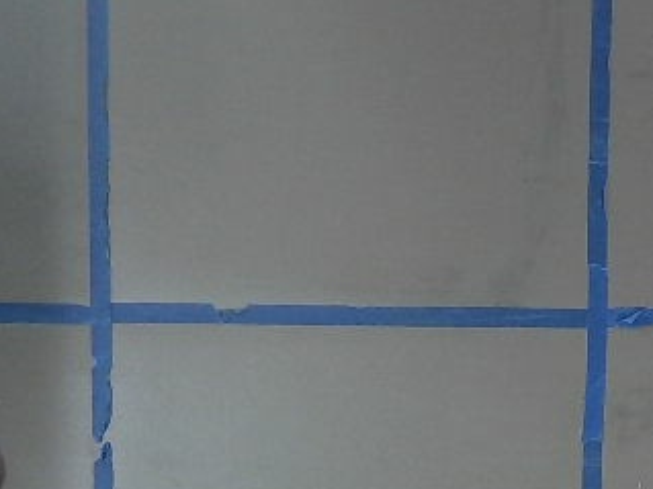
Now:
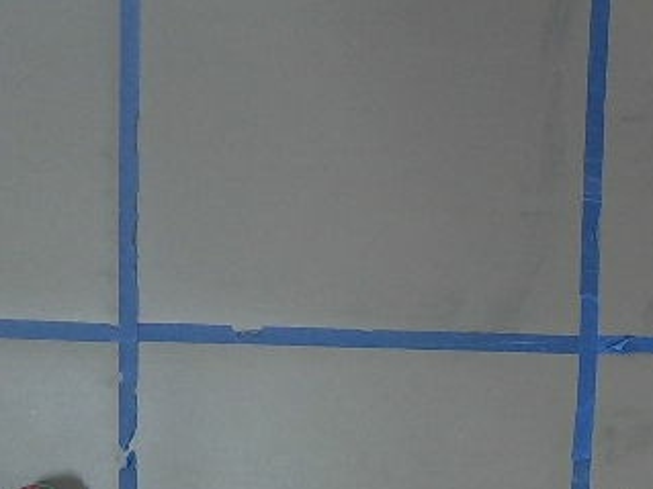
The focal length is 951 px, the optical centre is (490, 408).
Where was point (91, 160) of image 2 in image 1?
[57, 128]
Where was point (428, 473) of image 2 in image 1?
[429, 460]
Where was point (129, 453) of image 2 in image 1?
[104, 444]
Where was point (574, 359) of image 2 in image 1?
[582, 333]
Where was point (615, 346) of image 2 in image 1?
[626, 319]
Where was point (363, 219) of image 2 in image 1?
[353, 187]
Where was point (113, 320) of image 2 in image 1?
[85, 300]
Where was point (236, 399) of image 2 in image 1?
[219, 384]
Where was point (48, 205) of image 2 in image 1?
[11, 177]
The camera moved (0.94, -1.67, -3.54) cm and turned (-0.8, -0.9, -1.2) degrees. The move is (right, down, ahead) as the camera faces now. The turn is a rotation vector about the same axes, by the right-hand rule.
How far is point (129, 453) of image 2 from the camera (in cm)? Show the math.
Match in image 1: (104, 444)
Lens distortion: small
Corrected for the turn = (104, 444) rotated by (0.8, 0.9, 1.2) degrees = (121, 423)
Disparity in y = 423 − 453 = -30 px
Pixels from centre = 423 − 408 = 15 px
Depth = (focal length × move down − pixels from centre × move ahead) / disparity = (951 × (-1.67) − 15 × (-3.54)) / (-30) = (-1588.17 − (-53.1)) / (-30) = -1535.07 / (-30) = 51.2 cm
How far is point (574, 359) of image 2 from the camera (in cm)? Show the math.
Match in image 1: (582, 333)
Lens distortion: small
Corrected for the turn = (582, 333) rotated by (0.8, 0.9, 1.2) degrees = (599, 322)
Disparity in y = 322 − 359 = -37 px
Pixels from centre = 322 − 408 = -86 px
Depth = (focal length × move down − pixels from centre × move ahead) / disparity = (951 × (-1.67) − (-86) × (-3.54)) / (-37) = (-1588.17 − 304.44) / (-37) = -1892.61 / (-37) = 51.2 cm
